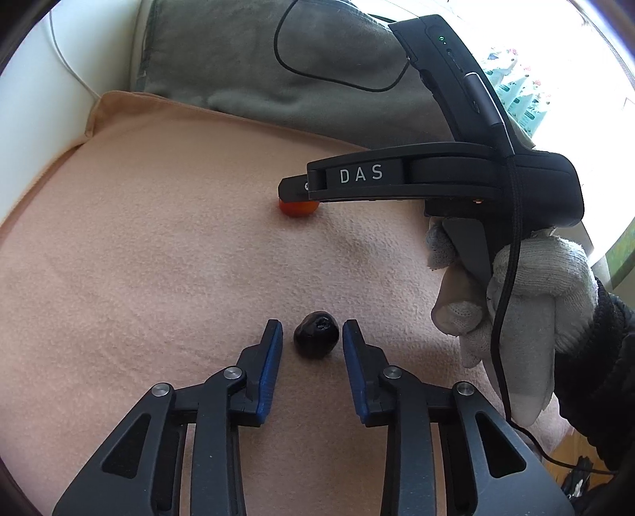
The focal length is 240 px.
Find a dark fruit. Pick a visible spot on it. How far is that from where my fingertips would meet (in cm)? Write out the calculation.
Where the fingertips would meet: at (312, 327), depth ≈ 13.1 cm
Dark fruit: at (316, 335), depth ≈ 11.4 cm
Forward = object depth - fingertip depth = 11.4 - 13.1 = -1.7 cm
Right of the fingertips ≈ 0.2 cm
Down from the fingertips ≈ 0.0 cm
Straight-line distance = √(forward² + right² + down²) = √((-1.7)² + 0.2² + 0.0²) = 1.7 cm
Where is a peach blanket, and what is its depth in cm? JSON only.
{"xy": [138, 246], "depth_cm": 12.5}
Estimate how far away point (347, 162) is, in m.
0.09
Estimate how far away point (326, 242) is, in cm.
18.3
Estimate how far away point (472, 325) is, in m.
0.10
